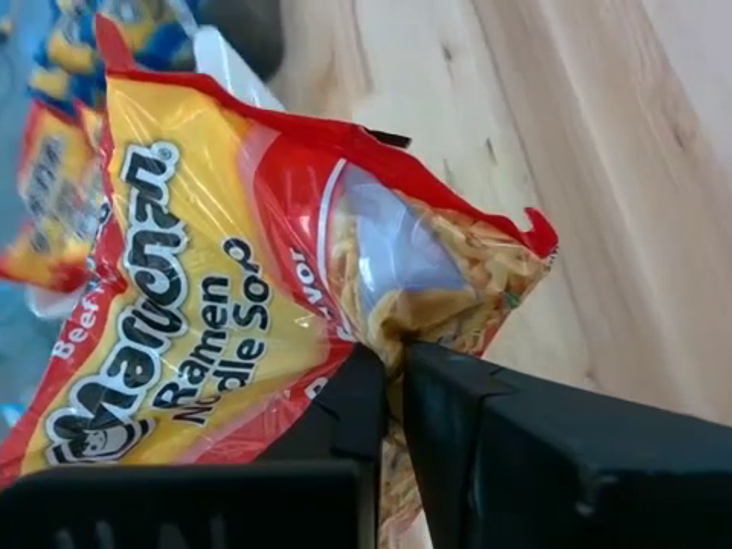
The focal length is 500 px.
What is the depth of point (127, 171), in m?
0.115
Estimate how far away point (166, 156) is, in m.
0.115
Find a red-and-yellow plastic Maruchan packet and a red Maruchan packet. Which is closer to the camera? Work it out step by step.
Red-and-yellow plastic Maruchan packet: pixel (60, 182), depth ~ 33.2 cm
Red Maruchan packet: pixel (290, 246), depth ~ 11.3 cm
Compare the depths: 11.3 < 33.2
Answer: red Maruchan packet
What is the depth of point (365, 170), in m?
0.112
